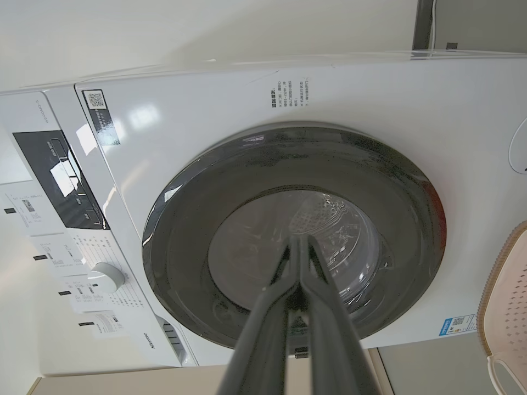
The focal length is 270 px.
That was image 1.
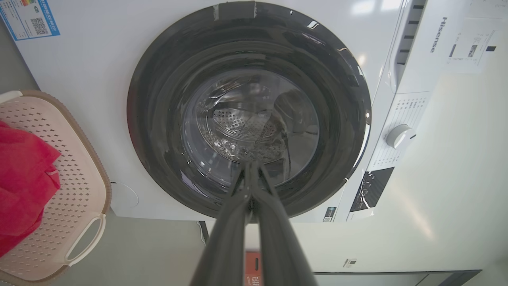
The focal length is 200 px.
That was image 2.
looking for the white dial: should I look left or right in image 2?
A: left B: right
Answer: B
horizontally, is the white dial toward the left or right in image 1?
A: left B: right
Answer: A
